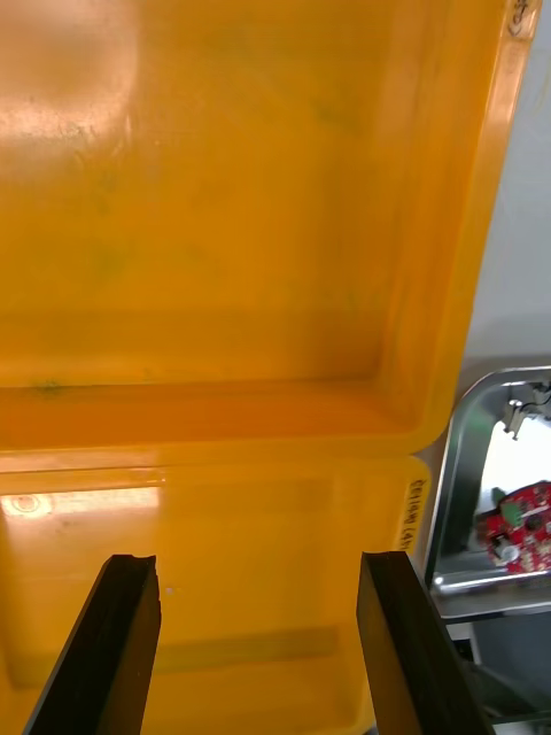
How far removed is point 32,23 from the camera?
218mm

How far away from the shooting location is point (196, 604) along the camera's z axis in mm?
395

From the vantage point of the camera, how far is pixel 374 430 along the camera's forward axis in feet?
0.886

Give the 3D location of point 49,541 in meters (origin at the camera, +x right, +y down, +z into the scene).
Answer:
(-0.167, 0.144, 0.348)

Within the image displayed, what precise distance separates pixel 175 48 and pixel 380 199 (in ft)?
0.459

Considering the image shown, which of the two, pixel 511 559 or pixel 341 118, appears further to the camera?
pixel 511 559

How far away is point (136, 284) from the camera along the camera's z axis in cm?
27.7

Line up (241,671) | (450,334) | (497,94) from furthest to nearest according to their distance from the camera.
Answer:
(241,671), (450,334), (497,94)

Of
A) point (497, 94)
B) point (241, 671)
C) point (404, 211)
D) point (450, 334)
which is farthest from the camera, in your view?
point (241, 671)

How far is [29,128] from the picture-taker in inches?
9.27

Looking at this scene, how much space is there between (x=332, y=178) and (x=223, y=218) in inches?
2.71

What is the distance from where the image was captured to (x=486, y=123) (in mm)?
206

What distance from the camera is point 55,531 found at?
0.345 metres

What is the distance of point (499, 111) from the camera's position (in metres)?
0.204

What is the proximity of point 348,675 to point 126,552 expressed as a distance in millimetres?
252

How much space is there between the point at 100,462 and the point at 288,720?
335mm

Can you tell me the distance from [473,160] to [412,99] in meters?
0.070

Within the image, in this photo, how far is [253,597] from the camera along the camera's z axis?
0.401 metres

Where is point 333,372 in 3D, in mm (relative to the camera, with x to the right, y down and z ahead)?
(49, 11, 319)

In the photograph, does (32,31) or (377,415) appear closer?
(32,31)

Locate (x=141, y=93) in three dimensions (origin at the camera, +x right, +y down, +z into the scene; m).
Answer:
(-0.065, -0.139, 0.236)

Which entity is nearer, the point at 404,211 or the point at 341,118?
the point at 341,118

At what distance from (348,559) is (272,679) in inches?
6.00
